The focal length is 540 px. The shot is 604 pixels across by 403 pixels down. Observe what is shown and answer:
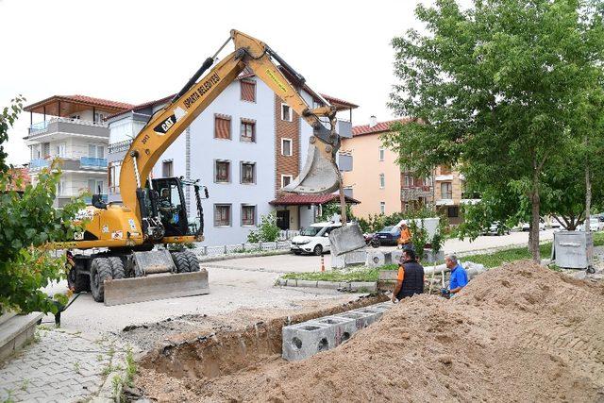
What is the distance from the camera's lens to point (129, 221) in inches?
546

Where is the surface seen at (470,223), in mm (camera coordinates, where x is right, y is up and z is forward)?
(6308, -813, 20281)

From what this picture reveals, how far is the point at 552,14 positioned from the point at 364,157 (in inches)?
1459

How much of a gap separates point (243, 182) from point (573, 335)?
2806 cm

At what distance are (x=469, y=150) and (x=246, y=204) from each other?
2141cm

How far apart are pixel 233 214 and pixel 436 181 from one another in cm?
2925

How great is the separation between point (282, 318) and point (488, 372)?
13.1 ft

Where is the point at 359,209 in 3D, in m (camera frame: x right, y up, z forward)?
(5.44, -0.72, 51.56)

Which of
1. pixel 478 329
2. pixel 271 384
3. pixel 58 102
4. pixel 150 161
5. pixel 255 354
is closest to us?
pixel 271 384

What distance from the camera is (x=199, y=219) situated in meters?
15.3

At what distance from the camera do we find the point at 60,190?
4328cm

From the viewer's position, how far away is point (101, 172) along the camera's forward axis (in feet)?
140

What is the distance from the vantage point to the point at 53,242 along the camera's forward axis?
530 cm

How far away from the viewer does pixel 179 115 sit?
14273 mm

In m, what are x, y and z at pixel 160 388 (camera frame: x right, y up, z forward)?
(-1.56, -2.07, 5.99)

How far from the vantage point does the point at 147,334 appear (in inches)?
344

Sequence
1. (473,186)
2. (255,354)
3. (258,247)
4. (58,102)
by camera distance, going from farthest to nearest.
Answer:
(58,102), (258,247), (473,186), (255,354)

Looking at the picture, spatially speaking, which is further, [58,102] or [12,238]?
[58,102]

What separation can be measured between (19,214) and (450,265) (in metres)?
7.65

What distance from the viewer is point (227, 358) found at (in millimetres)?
8180

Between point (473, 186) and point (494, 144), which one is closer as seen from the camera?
point (494, 144)

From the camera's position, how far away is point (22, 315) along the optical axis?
7637 millimetres

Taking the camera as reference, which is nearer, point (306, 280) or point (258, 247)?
point (306, 280)
